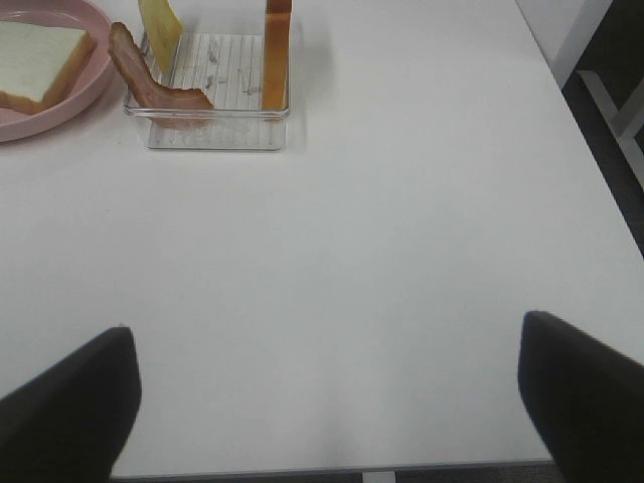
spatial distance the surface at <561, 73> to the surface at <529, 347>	54.0 centimeters
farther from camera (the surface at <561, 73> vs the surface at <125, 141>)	the surface at <561, 73>
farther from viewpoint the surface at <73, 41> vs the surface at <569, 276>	the surface at <73, 41>
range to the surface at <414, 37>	56.1 centimeters
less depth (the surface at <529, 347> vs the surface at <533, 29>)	the surface at <529, 347>
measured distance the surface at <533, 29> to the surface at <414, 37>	14.8 centimeters
